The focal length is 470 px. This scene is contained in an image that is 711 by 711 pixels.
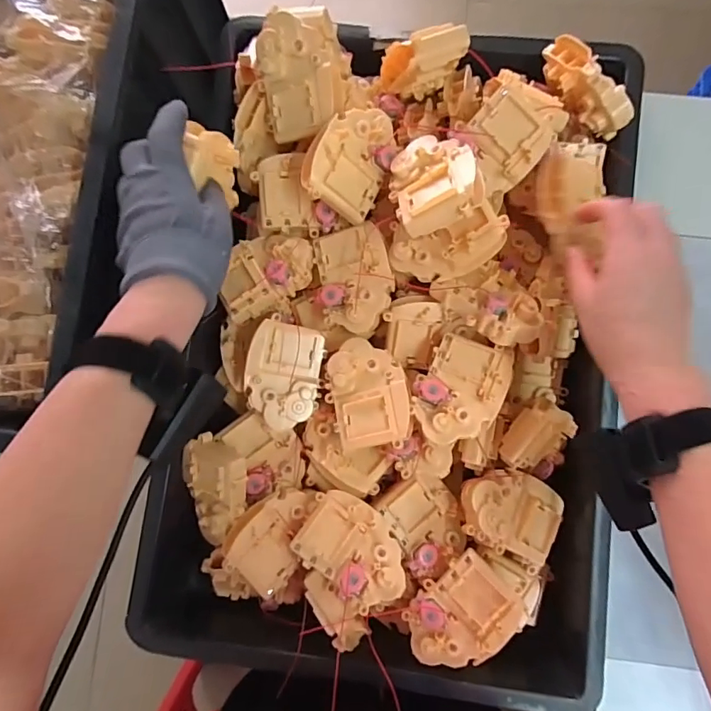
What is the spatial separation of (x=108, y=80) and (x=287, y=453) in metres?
0.339

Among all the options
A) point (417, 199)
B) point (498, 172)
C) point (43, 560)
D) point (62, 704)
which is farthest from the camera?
point (62, 704)

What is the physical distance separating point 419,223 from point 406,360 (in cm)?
13.1

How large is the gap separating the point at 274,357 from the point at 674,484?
31.2cm

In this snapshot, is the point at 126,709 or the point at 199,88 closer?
the point at 199,88

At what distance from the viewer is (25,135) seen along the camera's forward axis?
37.9 centimetres

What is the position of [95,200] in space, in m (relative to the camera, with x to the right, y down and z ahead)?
(-0.189, -0.112, 0.348)

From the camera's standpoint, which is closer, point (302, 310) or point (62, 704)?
point (302, 310)

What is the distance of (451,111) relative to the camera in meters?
0.445

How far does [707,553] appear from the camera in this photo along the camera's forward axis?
0.249 meters

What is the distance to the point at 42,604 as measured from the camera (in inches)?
8.94

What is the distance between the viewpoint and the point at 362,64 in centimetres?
48.0

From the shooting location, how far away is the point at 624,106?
1.354ft

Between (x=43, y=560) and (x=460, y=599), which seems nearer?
(x=43, y=560)

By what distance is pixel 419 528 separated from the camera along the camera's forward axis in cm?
42.8

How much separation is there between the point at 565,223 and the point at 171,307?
32.0 cm

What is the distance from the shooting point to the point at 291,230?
462 mm

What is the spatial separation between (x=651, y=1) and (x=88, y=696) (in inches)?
87.85

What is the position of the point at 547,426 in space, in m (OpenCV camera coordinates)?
(0.170, 0.063, 0.417)

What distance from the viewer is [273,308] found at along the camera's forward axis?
0.467m

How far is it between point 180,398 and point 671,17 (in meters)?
1.656

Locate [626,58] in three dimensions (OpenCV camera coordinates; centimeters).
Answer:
(25.9, -28.4, 45.1)

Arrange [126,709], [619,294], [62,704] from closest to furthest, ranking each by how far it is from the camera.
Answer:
[619,294], [62,704], [126,709]
